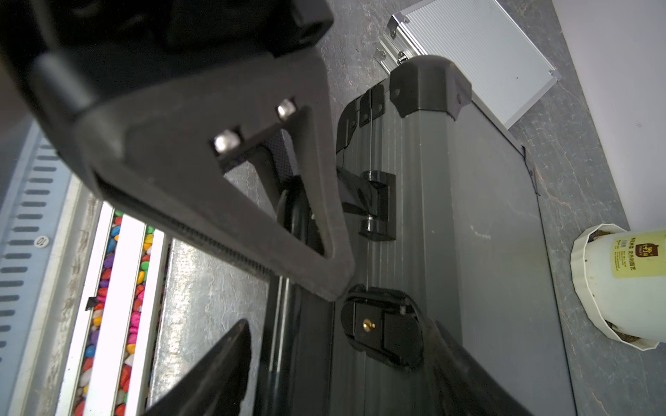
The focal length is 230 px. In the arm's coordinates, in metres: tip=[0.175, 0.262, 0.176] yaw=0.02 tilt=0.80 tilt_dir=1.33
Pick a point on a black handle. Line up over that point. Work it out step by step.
Black handle: at (281, 360)
Where the gripper would land: (296, 300)
Gap right in the picture ≈ -0.021 m
Gap up in the picture ≈ -0.008 m
Picture right, in the arm's axes = (cos(yaw), sin(yaw)) = (cos(0.02), sin(0.02)) = (1.000, 0.020)
Picture up, in the arm's axes = (-sin(yaw), cos(yaw)) = (-0.020, 1.000)
Move = gap right × picture right + gap up × picture up = -0.021 × (1.000, 0.020) + (-0.008) × (-0.020, 1.000) = (-0.021, -0.008) m
New position = tip + move = (0.175, 0.262) + (-0.021, -0.008) = (0.154, 0.254) m
Distance to move = √((-0.021)² + (-0.008)²) = 0.022 m
Lined up before the move (within 0.02 m)? 0.022 ≥ 0.02, so no
